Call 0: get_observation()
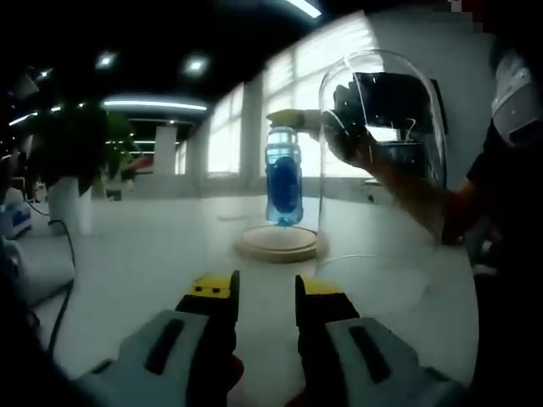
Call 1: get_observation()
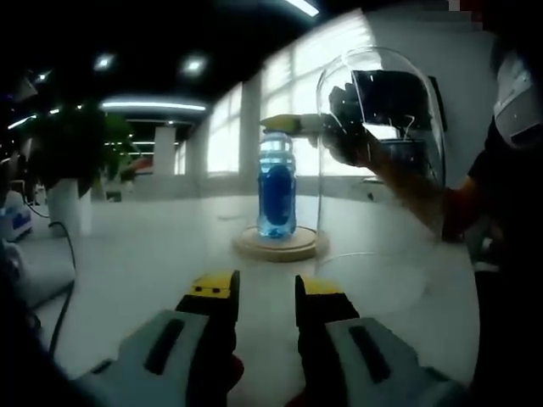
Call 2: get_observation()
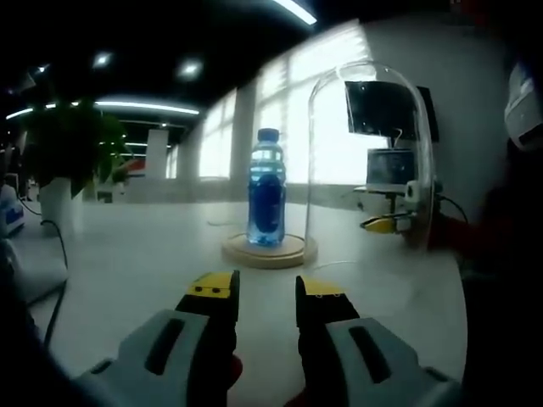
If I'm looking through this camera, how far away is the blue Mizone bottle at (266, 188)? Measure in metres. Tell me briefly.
About 0.30 m from the camera.
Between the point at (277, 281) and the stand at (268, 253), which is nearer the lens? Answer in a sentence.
It's the point at (277, 281).
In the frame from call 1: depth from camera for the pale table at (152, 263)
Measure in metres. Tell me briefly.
Around 0.24 m.
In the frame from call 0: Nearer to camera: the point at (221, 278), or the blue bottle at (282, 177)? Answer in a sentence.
The point at (221, 278) is closest.
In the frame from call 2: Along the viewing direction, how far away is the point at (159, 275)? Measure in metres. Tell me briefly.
0.21 m from the camera.
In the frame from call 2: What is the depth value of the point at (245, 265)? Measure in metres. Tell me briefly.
0.28 m, roughly.
